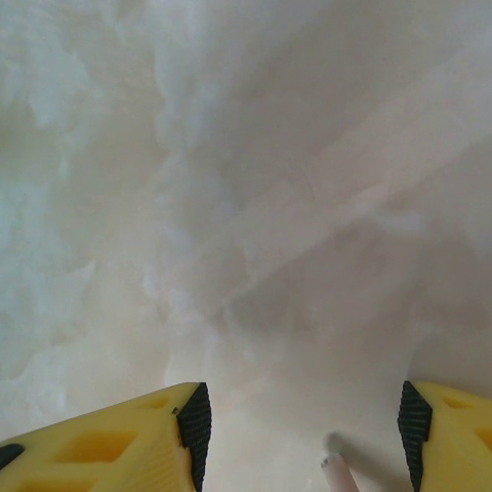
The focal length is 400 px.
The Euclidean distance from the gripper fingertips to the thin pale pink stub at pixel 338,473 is 2.5 cm.
